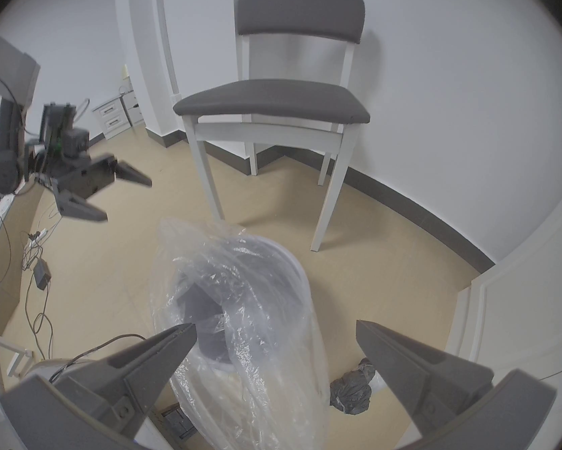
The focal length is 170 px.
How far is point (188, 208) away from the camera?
0.70 meters

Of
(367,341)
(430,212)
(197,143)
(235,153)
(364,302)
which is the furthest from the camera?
(235,153)

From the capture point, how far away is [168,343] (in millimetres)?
55

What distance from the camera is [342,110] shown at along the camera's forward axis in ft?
0.81

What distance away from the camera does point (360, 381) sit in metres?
0.27

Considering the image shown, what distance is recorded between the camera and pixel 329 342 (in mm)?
403

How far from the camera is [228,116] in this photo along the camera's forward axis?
687mm

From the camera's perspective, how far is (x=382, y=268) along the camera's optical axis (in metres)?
0.55

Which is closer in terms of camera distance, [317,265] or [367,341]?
[367,341]

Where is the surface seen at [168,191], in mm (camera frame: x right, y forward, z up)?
(-563, 779, 176)

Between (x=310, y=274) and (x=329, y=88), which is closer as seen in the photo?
(x=329, y=88)

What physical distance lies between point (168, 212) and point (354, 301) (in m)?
0.81

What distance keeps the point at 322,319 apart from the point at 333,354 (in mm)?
100

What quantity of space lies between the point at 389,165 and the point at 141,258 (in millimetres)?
1048

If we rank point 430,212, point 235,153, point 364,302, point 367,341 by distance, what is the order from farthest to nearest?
point 235,153
point 430,212
point 364,302
point 367,341

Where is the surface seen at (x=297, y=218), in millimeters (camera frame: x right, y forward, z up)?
(65, 681, 25)

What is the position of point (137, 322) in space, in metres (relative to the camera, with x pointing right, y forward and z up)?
(-0.449, 0.390, -0.297)

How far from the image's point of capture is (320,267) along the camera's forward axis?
54.8 cm

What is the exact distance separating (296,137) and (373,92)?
48.6 cm

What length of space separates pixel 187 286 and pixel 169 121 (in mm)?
1324

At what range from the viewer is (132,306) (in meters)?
0.42

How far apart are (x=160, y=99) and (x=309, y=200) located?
1208 millimetres
